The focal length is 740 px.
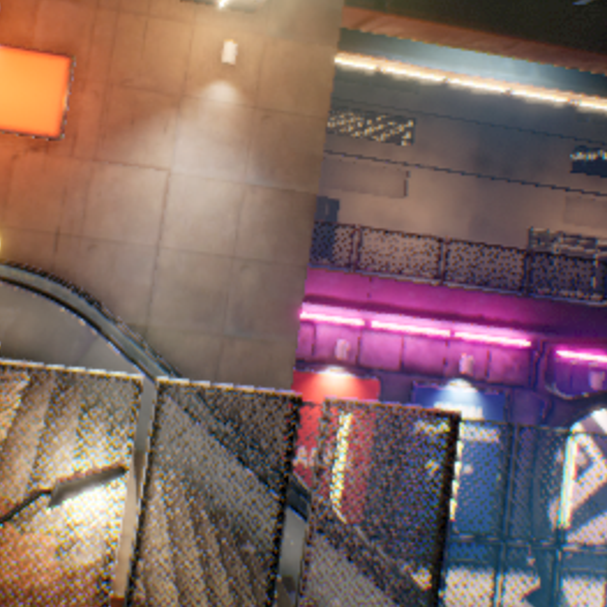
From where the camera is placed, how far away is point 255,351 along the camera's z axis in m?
15.1

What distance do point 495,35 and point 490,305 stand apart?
23.6ft

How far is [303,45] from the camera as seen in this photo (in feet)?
47.0

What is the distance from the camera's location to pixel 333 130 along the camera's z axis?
41283mm

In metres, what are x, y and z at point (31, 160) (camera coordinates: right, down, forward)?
(-5.21, -2.71, 13.35)

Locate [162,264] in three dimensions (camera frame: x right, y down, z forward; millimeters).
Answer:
(-2784, -817, 14362)

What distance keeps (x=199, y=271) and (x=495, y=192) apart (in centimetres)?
3193

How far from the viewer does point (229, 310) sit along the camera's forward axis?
14.9 metres

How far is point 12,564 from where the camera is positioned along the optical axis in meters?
5.90

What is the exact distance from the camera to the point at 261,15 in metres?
14.0

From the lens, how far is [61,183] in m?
13.6

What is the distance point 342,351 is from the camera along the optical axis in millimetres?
19680

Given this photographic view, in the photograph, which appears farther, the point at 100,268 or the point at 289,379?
the point at 289,379

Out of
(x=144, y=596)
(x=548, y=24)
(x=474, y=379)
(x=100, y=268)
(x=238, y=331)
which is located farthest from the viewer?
(x=474, y=379)

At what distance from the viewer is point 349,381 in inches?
795

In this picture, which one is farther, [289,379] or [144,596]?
[289,379]

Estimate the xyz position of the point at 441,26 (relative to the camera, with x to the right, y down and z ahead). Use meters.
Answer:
(3.60, -7.25, 18.72)

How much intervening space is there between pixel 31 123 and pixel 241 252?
4.78 meters

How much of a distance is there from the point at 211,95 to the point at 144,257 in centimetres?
343

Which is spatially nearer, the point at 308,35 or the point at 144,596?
the point at 144,596

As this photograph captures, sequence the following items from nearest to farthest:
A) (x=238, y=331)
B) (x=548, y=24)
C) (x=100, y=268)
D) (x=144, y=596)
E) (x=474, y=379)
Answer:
(x=144, y=596) → (x=100, y=268) → (x=238, y=331) → (x=548, y=24) → (x=474, y=379)

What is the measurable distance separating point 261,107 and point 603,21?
36.3 ft

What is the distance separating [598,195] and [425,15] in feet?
97.8
